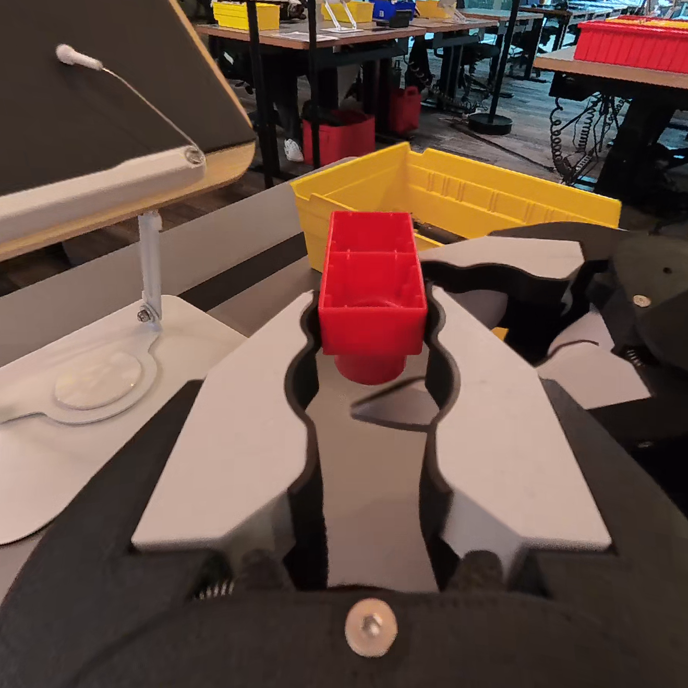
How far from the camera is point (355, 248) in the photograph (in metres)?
0.162

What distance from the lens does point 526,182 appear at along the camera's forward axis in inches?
18.68

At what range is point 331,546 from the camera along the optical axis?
0.267 meters

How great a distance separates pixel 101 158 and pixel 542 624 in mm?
309

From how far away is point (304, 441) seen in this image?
0.260ft

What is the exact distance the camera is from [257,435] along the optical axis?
0.266 ft

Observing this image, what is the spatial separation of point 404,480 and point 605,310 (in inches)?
7.26

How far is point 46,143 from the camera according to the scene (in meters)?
0.250

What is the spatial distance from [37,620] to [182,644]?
0.022m

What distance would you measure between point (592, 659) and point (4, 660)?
0.223ft

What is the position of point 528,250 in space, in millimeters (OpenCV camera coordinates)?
(81, -41, 176)

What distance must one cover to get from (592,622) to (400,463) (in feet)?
0.864

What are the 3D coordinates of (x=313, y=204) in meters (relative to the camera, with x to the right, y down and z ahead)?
(-0.027, -0.143, 0.431)

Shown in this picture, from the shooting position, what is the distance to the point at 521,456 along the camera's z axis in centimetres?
7.3

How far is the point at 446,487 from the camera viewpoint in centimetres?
6.9

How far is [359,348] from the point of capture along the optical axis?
129 mm

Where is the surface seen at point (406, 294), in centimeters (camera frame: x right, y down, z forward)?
(2.2, -1.6, 13.9)
